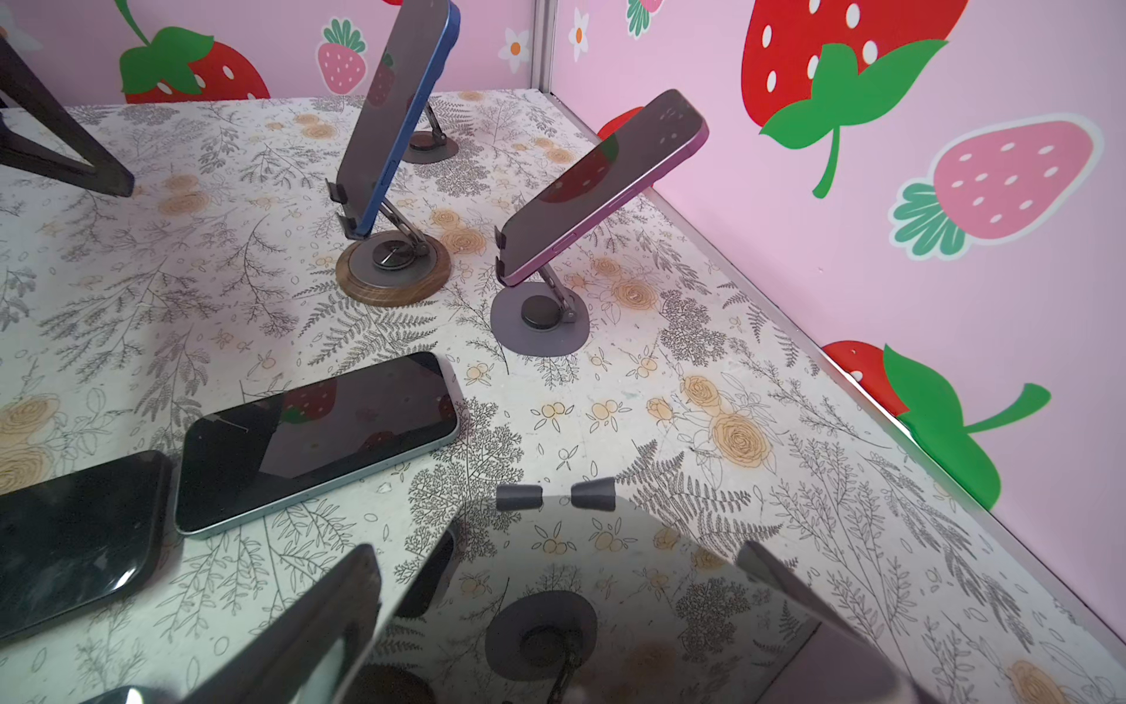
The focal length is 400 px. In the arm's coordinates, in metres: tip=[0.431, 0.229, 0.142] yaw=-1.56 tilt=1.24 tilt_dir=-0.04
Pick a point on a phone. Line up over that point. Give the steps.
Phone: at (295, 443)
Going straight down, the gripper lands at: (509, 656)
Offset right in the image ≈ -0.132 m
Offset up in the image ≈ 0.091 m
Image right, in the arm's axes = (cos(yaw), sin(yaw)) = (cos(-1.56), sin(-1.56)) = (0.011, -1.000)
Image up, in the arm's axes = (-sin(yaw), cos(yaw)) = (1.000, 0.011)
Move = offset right × image right + offset up × image up = -0.132 × (0.011, -1.000) + 0.091 × (1.000, 0.011) = (0.090, 0.133) m
New position = tip + move = (0.431, 0.229) + (0.090, 0.133) = (0.521, 0.362) m
Distance to move = √(0.090² + 0.133²) = 0.161 m
Already lined up (within 0.02 m)? 0.161 ≥ 0.02, so no
